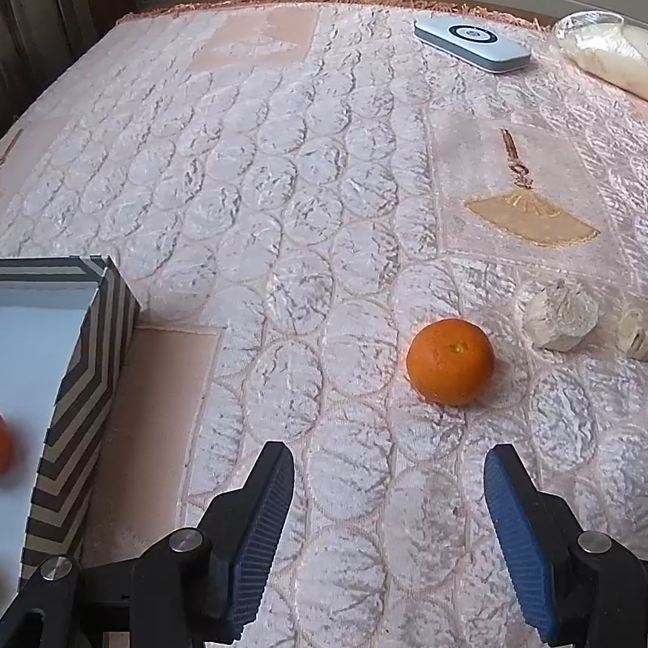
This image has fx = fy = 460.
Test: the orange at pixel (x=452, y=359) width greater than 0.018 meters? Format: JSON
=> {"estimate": true}
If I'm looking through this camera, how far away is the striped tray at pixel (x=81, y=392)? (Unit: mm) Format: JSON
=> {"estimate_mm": 138}
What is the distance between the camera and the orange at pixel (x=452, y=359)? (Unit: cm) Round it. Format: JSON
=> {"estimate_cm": 16}
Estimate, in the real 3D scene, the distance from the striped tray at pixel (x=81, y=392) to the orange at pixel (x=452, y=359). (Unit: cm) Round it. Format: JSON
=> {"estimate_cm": 13}
